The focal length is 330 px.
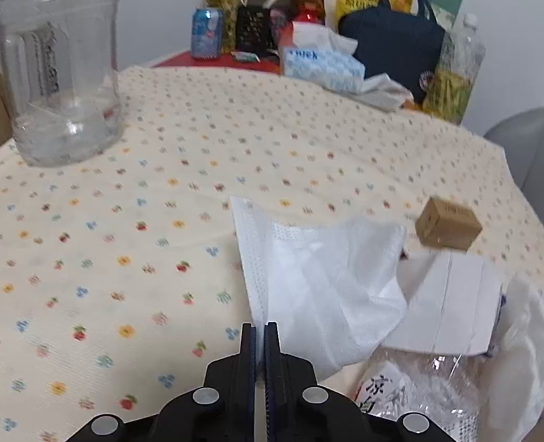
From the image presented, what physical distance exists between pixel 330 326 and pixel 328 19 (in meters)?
0.87

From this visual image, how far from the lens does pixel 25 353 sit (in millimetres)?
121

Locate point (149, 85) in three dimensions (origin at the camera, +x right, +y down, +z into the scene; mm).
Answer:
(-184, -212, 443)

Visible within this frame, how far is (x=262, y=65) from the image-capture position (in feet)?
2.05

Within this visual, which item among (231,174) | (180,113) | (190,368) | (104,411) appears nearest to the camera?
(104,411)

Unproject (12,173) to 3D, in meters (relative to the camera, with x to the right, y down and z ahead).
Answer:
(-0.248, -0.053, 0.237)

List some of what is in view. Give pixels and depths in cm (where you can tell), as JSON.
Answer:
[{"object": "clear jug", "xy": [58, 55]}, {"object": "white face mask", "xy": [256, 251], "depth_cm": 14.2}]

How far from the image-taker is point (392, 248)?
143 mm

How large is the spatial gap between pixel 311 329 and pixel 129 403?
88mm

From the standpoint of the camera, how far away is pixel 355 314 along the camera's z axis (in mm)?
130

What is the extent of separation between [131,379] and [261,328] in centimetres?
6.9

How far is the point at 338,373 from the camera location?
13.5 centimetres

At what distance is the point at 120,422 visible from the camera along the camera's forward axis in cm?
6.1

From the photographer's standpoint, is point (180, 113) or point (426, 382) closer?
point (426, 382)

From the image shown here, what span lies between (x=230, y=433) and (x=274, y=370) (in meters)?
0.03

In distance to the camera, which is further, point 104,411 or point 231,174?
point 231,174

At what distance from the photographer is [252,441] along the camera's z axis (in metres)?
0.06

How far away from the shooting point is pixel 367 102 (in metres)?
0.49
